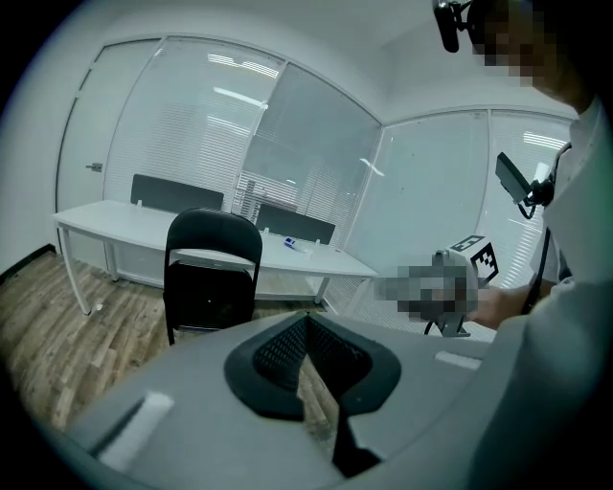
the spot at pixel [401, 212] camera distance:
42.8 inches
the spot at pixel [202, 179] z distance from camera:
36.5 inches
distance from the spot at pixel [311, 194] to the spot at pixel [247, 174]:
23.6 inches
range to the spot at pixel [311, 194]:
52.3 inches
